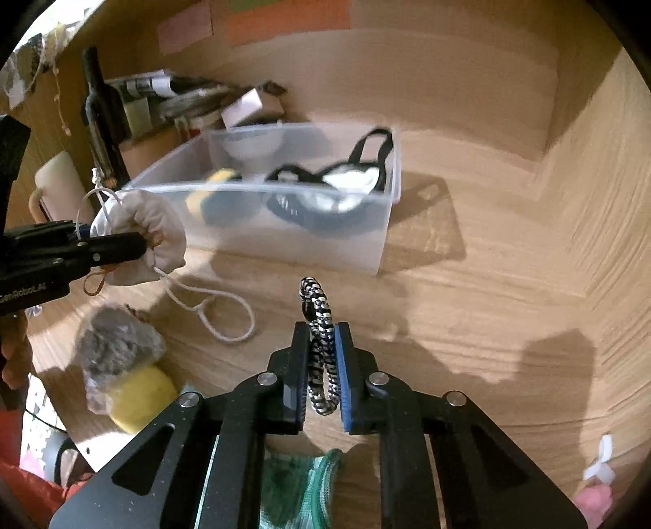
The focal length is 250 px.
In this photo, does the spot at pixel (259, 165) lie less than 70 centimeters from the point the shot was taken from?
Yes
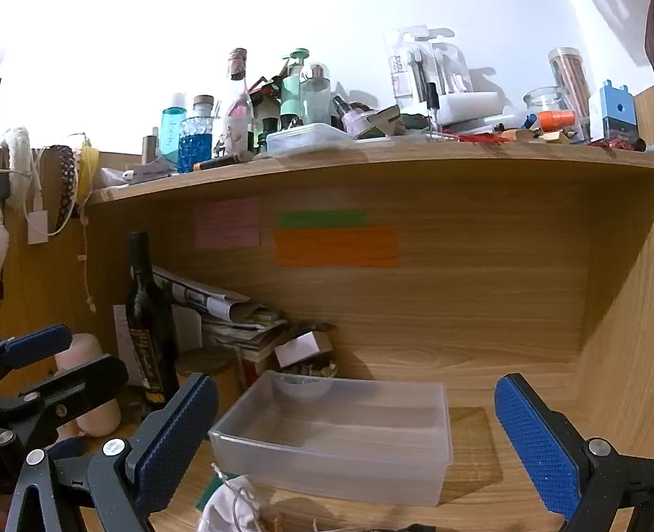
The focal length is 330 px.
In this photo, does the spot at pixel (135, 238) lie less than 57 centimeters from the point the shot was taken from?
Yes
